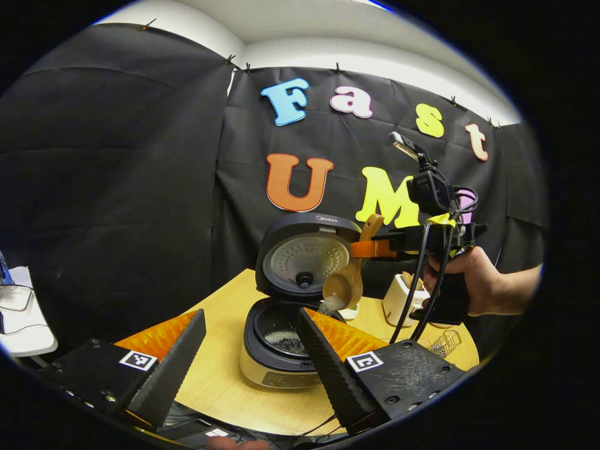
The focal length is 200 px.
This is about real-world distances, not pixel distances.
The distance from point (222, 368) to point (355, 144) is 108.0 cm.
The z-distance from the camera to point (316, 219) is 31.8 cm.
The estimated depth of point (200, 84) from the camera is 63.7 cm.
